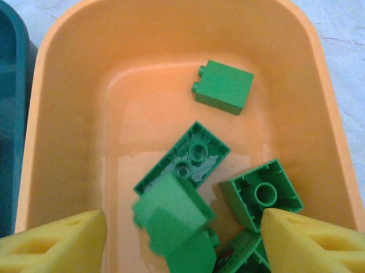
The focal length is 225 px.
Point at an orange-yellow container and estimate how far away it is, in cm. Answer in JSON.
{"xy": [69, 113], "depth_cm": 14.9}
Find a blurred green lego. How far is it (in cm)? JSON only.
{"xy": [172, 218], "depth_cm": 12.4}
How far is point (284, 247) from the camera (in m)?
0.075
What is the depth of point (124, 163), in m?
0.180
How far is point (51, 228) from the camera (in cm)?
7.4
